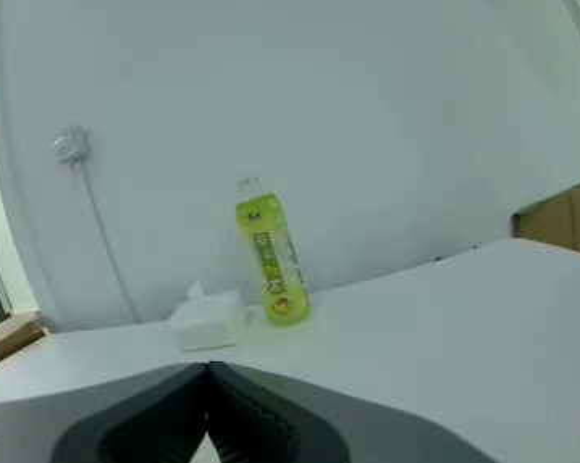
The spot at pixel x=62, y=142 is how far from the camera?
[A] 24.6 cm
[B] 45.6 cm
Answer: B
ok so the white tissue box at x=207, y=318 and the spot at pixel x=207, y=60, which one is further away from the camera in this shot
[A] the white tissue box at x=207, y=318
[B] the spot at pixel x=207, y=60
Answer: B
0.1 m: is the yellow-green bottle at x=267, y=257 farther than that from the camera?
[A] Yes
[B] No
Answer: A
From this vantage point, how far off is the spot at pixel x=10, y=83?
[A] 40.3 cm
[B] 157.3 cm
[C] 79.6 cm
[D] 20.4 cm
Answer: A
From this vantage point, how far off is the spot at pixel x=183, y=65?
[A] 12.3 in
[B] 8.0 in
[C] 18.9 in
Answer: C
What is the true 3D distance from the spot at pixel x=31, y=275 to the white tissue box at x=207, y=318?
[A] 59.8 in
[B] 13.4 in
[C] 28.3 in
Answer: C
